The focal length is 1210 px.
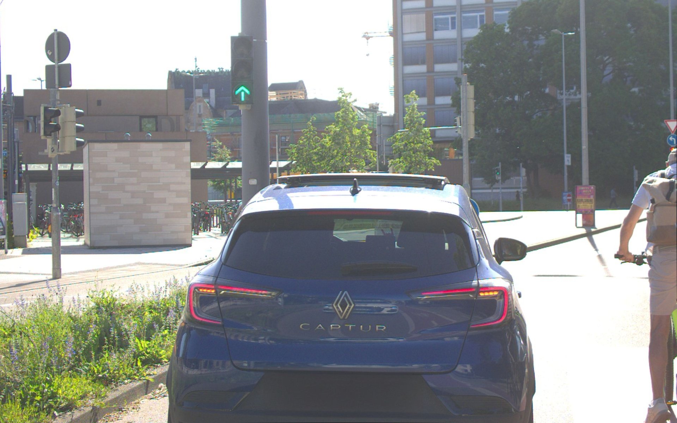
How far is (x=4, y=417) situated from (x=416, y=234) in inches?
116

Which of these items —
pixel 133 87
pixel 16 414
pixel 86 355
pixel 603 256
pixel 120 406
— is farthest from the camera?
pixel 133 87

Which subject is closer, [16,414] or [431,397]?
[431,397]

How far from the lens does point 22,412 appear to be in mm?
7148

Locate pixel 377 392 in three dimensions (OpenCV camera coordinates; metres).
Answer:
(0.18, 0.82, 5.35)

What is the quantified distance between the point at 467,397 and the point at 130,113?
216 feet

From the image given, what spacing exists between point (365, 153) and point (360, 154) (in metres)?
0.49

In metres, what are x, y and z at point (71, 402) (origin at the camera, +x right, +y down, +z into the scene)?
(-1.65, 1.21, 7.51)

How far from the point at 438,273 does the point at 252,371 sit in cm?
94

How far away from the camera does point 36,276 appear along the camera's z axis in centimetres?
2264

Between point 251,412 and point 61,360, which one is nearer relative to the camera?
point 251,412

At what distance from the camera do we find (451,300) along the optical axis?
5.45 metres

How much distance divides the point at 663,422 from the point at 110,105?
6419 centimetres

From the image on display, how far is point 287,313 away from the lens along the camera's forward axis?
17.7 ft

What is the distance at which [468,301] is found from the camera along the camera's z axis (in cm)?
539

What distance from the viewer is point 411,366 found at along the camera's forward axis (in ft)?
17.4

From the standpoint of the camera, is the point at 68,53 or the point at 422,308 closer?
the point at 422,308

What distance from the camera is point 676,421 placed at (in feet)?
24.0

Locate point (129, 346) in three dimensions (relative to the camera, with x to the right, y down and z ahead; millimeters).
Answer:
(-1710, 1147, 10013)

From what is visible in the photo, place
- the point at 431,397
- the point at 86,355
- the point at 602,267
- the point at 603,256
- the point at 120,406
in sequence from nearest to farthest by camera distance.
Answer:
the point at 431,397, the point at 120,406, the point at 86,355, the point at 602,267, the point at 603,256

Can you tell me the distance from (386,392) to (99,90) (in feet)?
216

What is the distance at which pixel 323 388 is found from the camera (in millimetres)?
5389

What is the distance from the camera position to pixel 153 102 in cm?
6996
